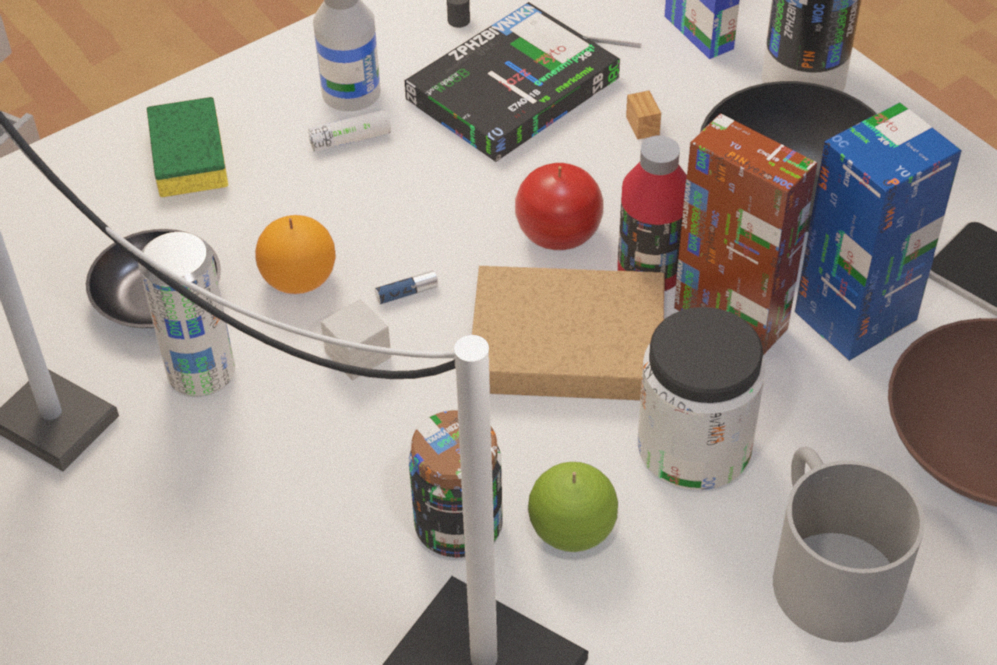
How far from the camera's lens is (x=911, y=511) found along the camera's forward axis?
112.3cm

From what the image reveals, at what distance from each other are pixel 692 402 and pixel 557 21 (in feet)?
1.714

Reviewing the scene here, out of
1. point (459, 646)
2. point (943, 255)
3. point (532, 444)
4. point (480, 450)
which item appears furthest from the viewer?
point (943, 255)

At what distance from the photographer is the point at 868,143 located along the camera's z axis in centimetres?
119.9

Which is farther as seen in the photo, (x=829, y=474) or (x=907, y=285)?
(x=907, y=285)

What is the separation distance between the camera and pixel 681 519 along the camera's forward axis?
1213 millimetres

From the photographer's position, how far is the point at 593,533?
1161 mm

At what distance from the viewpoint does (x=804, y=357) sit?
1311mm

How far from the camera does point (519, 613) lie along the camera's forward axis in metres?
1.146

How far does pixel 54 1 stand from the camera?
2765 mm

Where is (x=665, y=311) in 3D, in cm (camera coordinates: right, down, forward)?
(13.4, -1.7, 134.4)

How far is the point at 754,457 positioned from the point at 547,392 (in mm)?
163

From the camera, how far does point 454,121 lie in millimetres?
1473

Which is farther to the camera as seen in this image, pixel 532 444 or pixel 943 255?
pixel 943 255

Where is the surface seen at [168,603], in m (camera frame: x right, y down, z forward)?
(-0.230, 0.189, 1.173)

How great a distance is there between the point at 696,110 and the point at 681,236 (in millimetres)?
255

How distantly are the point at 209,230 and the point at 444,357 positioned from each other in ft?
1.848
